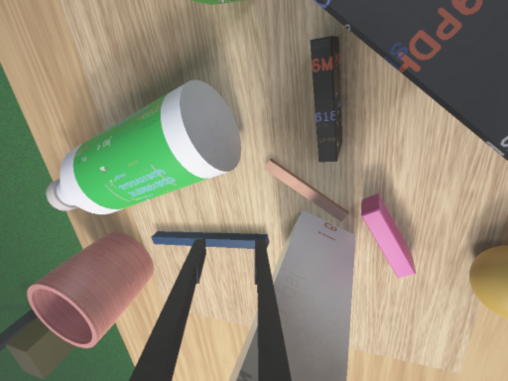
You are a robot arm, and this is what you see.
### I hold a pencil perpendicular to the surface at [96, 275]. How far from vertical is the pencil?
Roughly 89°.

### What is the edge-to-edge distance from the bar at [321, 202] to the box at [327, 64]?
Roughly 33mm.

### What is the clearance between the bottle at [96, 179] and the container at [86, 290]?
Roughly 43mm.

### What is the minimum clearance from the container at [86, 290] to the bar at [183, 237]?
Roughly 28mm.

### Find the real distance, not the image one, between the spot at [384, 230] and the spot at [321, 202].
Roughly 46mm.

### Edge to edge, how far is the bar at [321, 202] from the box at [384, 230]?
Roughly 12mm.

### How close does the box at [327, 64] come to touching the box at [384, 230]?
Roughly 43mm.

